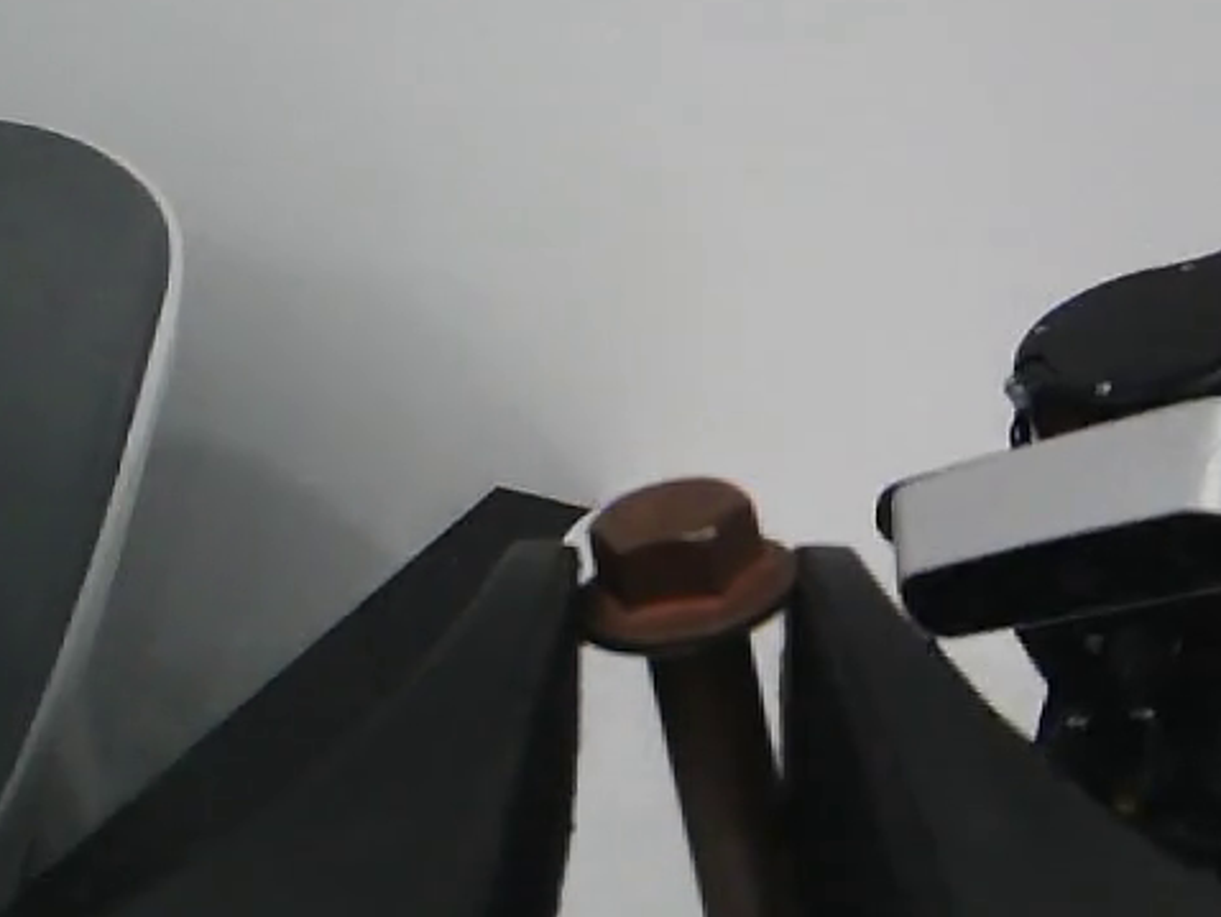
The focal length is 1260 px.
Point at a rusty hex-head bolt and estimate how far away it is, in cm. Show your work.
Position in the image: (693, 573)
Edges: (596, 567), (793, 567)
Apparent size = 793 - 596 = 197 px
Actual size ~ 1.7 cm
Distance from the camera = focal length * actual size / apparent size = 1260 * 1.7 / 197 = 10.9 cm
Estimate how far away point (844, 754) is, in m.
0.090
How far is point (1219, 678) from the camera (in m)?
0.246
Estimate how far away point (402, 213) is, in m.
0.754
